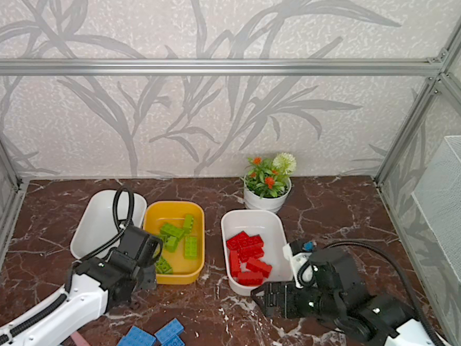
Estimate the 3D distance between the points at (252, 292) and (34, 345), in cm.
43.7
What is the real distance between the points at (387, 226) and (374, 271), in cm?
17.9
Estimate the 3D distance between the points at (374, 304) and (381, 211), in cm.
67.7
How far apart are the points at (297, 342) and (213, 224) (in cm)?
39.0
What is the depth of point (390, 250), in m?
1.07
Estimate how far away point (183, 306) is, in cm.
95.6
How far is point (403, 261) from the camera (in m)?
1.04
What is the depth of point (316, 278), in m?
0.64
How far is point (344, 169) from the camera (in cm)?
126.6
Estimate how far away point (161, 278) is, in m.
0.99
